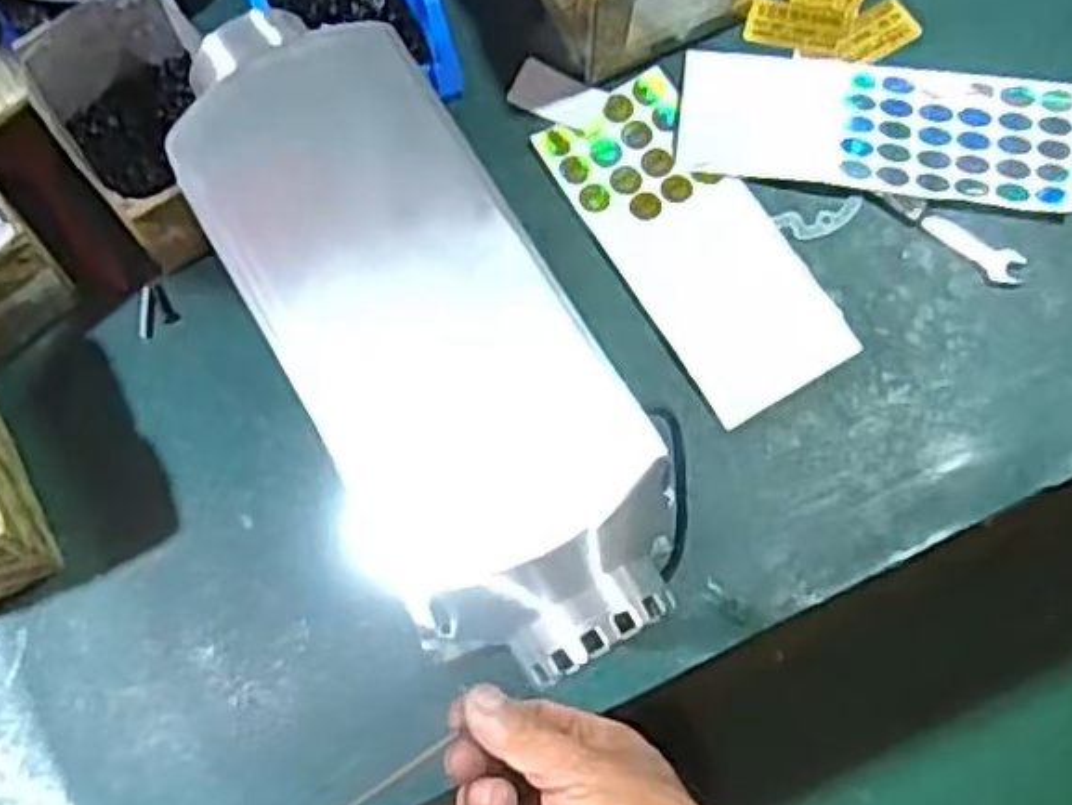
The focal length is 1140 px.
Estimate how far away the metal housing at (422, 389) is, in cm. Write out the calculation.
Edge pixels: (244, 12), (603, 656)
Actual size ≈ 36.8 cm
Apparent size = sqrt((603 - 244)^2 + (656 - 12)^2) = 737 px
Depth = focal length * actual size / apparent size = 1140 * 36.8 / 737 = 56.9 cm
